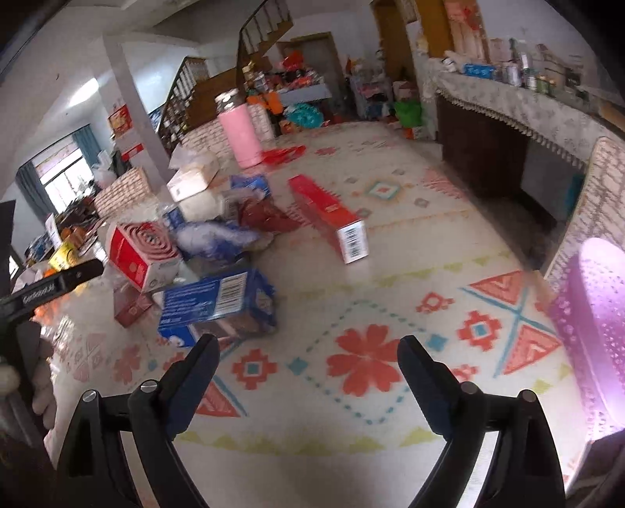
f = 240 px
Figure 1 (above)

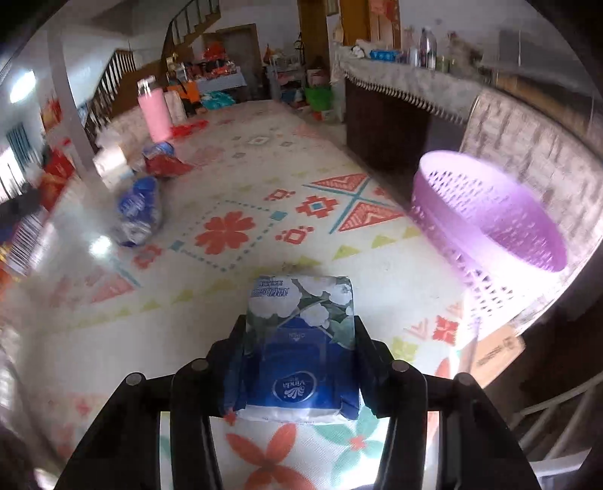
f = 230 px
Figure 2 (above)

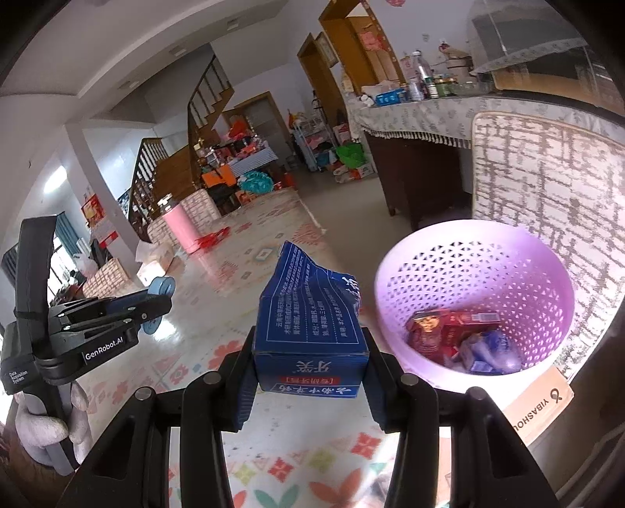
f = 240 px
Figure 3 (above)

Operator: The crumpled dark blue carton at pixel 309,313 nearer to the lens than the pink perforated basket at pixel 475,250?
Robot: Yes
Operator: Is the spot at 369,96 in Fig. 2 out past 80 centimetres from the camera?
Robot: Yes
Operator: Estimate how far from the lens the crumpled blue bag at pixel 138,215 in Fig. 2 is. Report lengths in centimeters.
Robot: Depth: 18.9 centimetres.
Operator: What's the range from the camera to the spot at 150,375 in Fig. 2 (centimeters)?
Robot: It's roughly 11.6 centimetres from the lens.
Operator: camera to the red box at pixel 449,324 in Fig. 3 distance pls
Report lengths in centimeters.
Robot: Close to 28.4 centimetres.
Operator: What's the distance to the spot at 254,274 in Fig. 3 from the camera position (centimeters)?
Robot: 39.0 centimetres or so.
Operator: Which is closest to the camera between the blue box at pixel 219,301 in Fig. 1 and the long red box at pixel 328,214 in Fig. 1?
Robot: The blue box is in front.
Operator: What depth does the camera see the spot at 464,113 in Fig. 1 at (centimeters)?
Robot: 93.1 centimetres from the camera.
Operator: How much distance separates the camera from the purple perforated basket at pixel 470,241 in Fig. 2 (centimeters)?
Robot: Roughly 13.8 centimetres from the viewpoint.
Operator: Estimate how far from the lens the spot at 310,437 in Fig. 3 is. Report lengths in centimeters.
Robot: That's 15.3 centimetres.
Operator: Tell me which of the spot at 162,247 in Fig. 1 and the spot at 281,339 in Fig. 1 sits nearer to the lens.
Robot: The spot at 281,339 in Fig. 1 is in front.
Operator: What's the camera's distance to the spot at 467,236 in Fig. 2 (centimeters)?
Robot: Maybe 13.9 centimetres.
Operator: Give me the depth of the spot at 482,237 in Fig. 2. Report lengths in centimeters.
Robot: It's about 12.7 centimetres away.
